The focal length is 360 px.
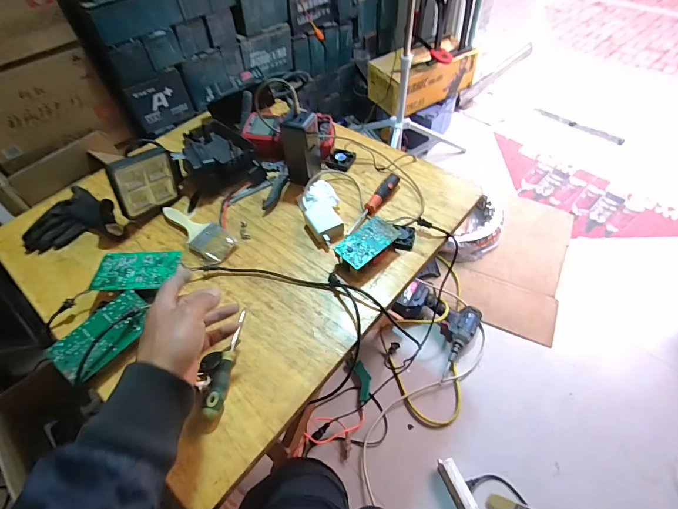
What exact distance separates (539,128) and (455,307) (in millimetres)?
1077

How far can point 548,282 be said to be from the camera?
45.68 inches

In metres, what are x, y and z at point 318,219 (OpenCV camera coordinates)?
(-0.034, -0.059, 0.616)

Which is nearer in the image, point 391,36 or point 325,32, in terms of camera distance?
point 325,32

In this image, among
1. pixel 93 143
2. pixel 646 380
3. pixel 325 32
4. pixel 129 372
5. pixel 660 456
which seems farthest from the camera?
pixel 325 32

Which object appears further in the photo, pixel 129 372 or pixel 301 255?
pixel 301 255

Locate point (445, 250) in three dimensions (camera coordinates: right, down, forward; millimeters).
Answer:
(352, -15, 1208)

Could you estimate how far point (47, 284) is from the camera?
23.24 inches

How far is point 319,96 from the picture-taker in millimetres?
1573

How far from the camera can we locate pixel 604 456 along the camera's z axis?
85.9 cm

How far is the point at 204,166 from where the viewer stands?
0.645 meters

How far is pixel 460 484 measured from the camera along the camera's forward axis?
0.820 meters

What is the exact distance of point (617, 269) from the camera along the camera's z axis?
3.995 ft

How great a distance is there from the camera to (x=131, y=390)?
0.312m

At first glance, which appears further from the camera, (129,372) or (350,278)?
(350,278)

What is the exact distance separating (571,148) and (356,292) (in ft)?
5.138

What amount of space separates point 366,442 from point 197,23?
130.6 centimetres

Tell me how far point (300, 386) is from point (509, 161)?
142.0 cm

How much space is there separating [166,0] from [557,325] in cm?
148.2

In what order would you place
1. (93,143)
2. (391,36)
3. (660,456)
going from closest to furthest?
(660,456), (93,143), (391,36)

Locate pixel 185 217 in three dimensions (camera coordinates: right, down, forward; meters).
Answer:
(-0.275, -0.066, 0.650)

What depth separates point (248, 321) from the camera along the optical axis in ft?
1.733

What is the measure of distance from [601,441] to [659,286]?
579 millimetres
